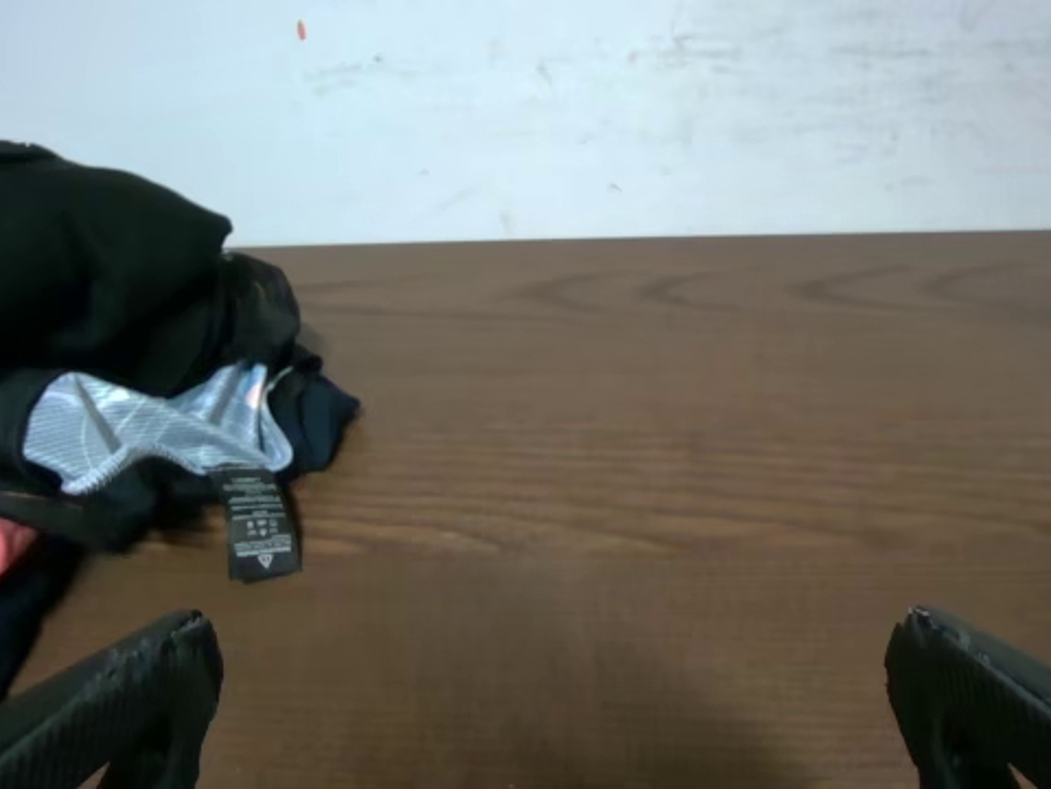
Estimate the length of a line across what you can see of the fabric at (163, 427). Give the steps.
Real span ≈ 10.0 cm
Edges: (26, 435), (273, 422)
Apparent span = sqrt((273 - 26)^2 + (435 - 422)^2) = 247 px
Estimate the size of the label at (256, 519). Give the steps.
Real span ≈ 4.8 cm
Edges: (247, 471), (267, 576)
Apparent span = sqrt((267 - 247)^2 + (576 - 471)^2) = 107 px
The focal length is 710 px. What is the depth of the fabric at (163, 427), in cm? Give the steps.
Distance = focal length * real span / apparent span = 710 * 10.0 / 247 = 28.7 cm
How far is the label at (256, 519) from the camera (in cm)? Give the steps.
Distance = focal length * real span / apparent span = 710 * 4.8 / 107 = 31.9 cm
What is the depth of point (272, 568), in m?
0.302
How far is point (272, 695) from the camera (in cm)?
25.9
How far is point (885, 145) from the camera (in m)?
0.560
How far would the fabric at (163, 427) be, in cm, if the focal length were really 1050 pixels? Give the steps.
Distance = focal length * real span / apparent span = 1050 * 10.0 / 247 = 42.5 cm
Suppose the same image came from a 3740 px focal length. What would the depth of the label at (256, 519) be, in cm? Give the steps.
Distance = focal length * real span / apparent span = 3740 * 4.8 / 107 = 167.8 cm
